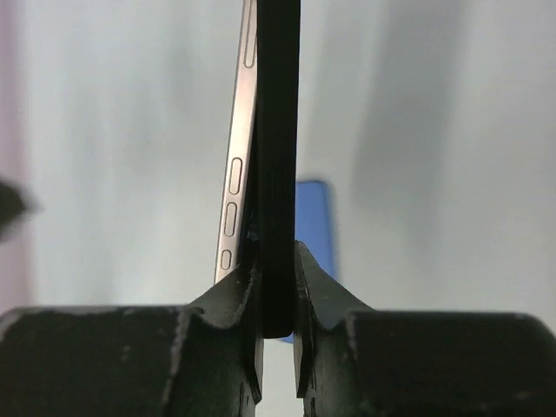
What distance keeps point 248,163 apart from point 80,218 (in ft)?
1.71

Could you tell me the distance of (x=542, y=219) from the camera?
0.21m

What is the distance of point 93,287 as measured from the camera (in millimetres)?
532

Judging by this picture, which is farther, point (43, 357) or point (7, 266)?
point (7, 266)

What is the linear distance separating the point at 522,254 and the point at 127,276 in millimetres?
459

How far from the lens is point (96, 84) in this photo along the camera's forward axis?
48.3 cm

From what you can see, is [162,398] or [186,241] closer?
[162,398]

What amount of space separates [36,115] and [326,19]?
0.58 meters

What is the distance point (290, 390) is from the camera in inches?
12.98

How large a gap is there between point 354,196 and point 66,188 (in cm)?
50.1

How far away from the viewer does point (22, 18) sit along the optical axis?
2.081 feet

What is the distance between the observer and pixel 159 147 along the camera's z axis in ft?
1.36

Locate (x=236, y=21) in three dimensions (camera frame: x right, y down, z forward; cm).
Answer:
(-4.5, -18.7, 33.4)

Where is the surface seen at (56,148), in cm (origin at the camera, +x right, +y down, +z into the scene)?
(-38.2, -10.4, 56.9)

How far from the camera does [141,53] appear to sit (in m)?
0.42

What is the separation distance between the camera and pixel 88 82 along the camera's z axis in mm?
497

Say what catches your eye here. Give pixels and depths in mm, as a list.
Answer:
- case (278,130): 103 mm
- phone (234,174): 125 mm

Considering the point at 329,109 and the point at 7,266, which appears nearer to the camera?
the point at 329,109
